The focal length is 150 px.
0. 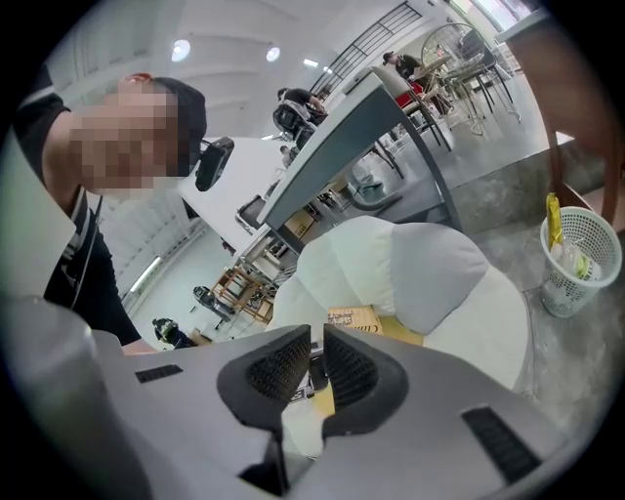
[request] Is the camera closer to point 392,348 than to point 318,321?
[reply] yes
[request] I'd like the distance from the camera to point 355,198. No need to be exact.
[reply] about 61 cm
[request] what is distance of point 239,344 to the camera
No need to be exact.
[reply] about 7 cm
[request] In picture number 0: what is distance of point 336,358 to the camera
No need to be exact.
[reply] about 9 cm
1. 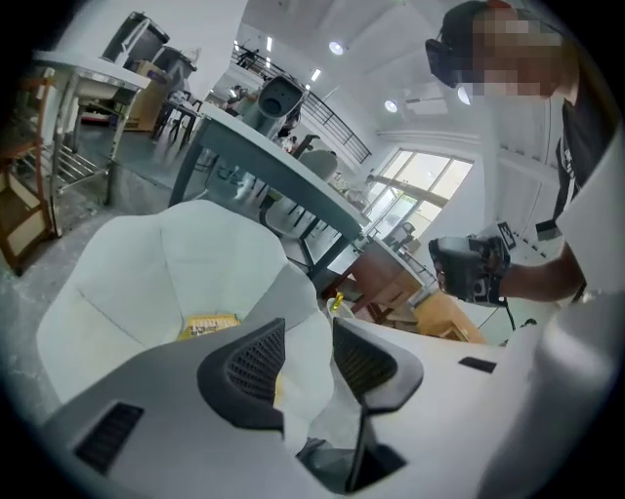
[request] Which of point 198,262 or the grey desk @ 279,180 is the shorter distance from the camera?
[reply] point 198,262
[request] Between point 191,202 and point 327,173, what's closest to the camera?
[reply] point 191,202
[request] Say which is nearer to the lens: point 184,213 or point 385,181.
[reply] point 184,213
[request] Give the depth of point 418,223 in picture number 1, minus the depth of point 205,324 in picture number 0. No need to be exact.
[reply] 55 cm
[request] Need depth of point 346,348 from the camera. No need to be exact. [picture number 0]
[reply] about 8 cm
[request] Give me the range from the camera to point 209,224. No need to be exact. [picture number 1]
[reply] about 38 cm
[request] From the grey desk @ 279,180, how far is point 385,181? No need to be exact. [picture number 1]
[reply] about 681 cm
